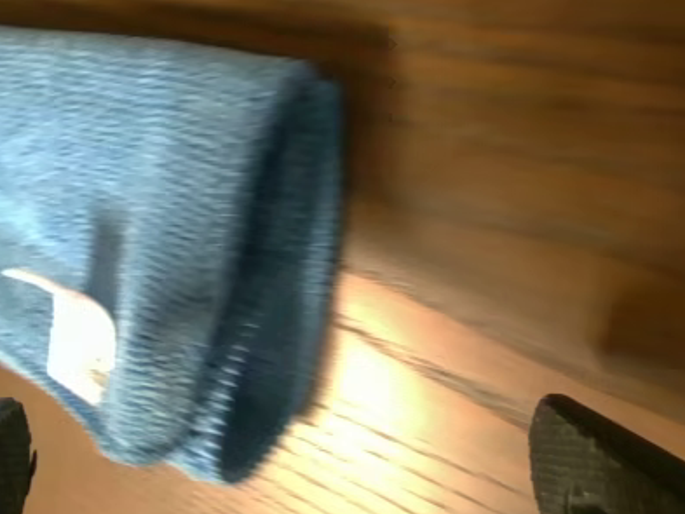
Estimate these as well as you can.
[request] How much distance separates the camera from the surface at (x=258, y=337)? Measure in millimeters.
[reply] about 120 mm
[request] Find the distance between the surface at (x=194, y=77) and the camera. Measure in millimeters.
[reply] about 108 mm
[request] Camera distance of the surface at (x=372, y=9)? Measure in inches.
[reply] about 4.6 in
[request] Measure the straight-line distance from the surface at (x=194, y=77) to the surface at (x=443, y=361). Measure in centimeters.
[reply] about 8.0 cm
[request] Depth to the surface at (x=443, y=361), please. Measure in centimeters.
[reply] about 12.8 cm
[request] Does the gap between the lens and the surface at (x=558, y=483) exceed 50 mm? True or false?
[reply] true
